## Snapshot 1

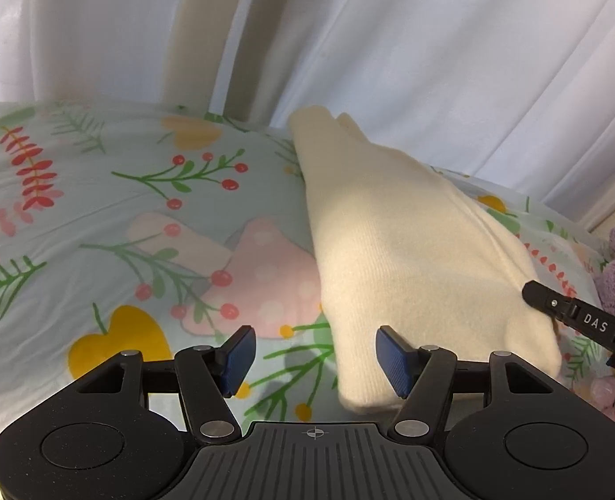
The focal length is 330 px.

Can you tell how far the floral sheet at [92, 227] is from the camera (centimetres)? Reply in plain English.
Looking through the camera, the floral sheet at [92, 227] is about 20.0 centimetres away.
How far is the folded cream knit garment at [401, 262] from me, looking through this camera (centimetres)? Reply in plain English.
The camera sees the folded cream knit garment at [401, 262] at a depth of 19.8 centimetres.
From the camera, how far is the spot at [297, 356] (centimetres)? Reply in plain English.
The spot at [297, 356] lies at roughly 19.3 centimetres from the camera.
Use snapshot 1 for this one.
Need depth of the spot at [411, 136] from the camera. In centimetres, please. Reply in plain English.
The estimated depth of the spot at [411, 136] from the camera is 43.0 centimetres.
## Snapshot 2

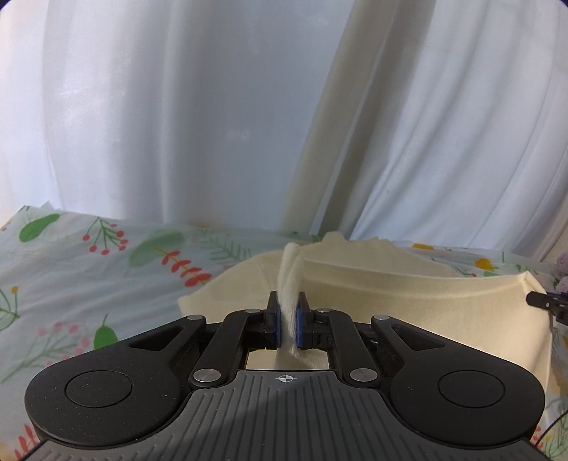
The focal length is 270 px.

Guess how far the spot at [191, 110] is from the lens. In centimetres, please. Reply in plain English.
The distance between the camera and the spot at [191, 110] comes out to 28.4 centimetres.
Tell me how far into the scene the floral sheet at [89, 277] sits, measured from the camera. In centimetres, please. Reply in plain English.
The photo places the floral sheet at [89, 277] at a depth of 25.6 centimetres.
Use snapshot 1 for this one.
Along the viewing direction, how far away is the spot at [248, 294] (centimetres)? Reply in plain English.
The distance between the camera and the spot at [248, 294] comes out to 21.0 centimetres.
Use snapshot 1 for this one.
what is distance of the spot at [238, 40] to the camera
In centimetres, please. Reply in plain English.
Along the camera's viewing axis, the spot at [238, 40] is 29.0 centimetres out.
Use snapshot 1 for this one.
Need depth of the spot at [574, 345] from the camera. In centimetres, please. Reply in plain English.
The spot at [574, 345] lies at roughly 28.9 centimetres from the camera.
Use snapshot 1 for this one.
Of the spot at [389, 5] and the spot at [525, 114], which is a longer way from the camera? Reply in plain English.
Of the two, the spot at [389, 5] and the spot at [525, 114], the farther is the spot at [525, 114].
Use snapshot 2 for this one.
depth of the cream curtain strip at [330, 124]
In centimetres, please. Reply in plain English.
The camera is separated from the cream curtain strip at [330, 124] by 31.3 centimetres.
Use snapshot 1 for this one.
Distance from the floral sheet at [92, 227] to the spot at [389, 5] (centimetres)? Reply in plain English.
The actual distance between the spot at [389, 5] and the floral sheet at [92, 227] is close to 34.6 centimetres.
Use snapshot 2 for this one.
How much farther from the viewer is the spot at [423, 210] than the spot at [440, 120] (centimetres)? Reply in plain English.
The difference in camera distance, the spot at [423, 210] minus the spot at [440, 120], is 12.2 centimetres.
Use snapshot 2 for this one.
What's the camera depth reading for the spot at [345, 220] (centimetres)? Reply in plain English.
The distance from the camera to the spot at [345, 220] is 44.5 centimetres.
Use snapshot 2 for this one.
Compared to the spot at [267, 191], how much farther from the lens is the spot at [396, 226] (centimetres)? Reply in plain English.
The spot at [396, 226] sits deeper in the scene than the spot at [267, 191], by 10.3 centimetres.
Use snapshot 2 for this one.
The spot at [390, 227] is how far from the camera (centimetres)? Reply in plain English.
The camera sees the spot at [390, 227] at a depth of 47.4 centimetres.
